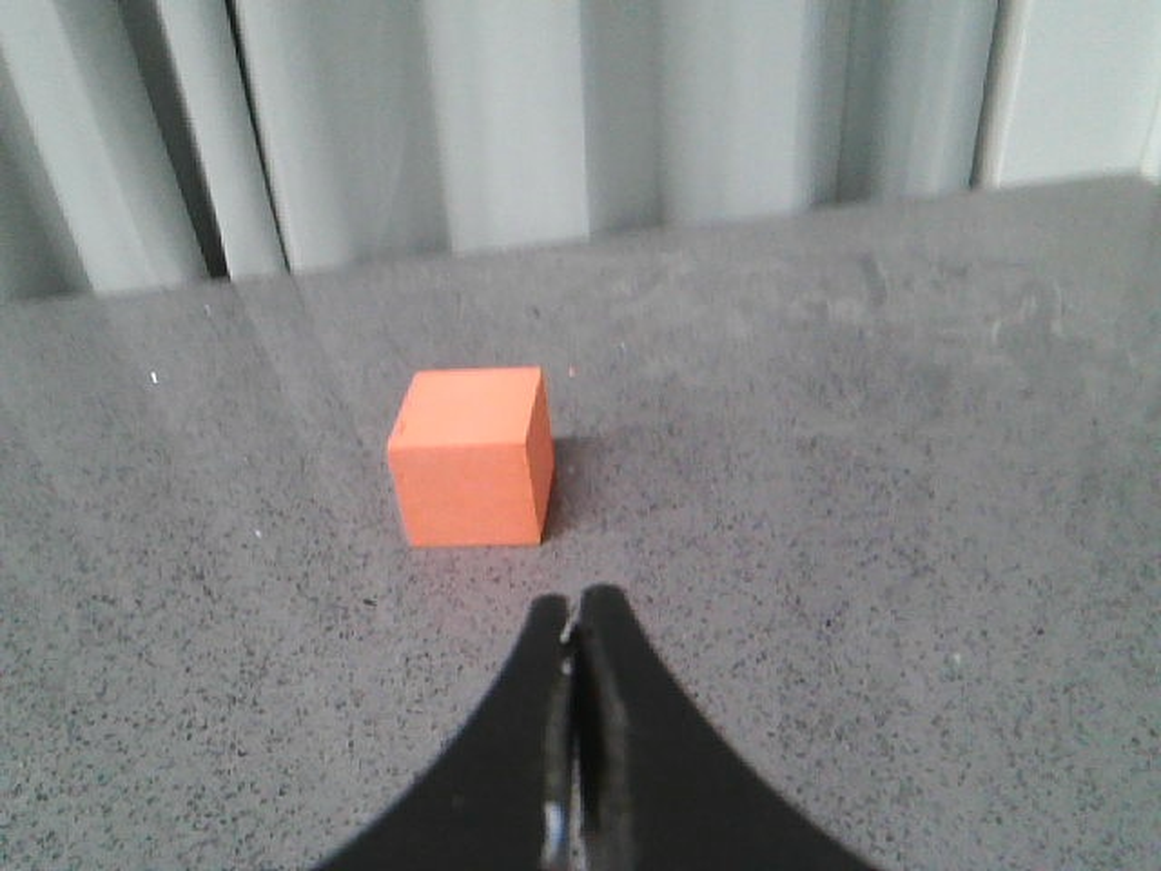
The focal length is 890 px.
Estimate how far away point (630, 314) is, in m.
0.574
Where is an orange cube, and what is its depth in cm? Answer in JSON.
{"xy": [468, 445], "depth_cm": 37.4}
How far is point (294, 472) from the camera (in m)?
0.469
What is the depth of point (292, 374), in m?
0.552
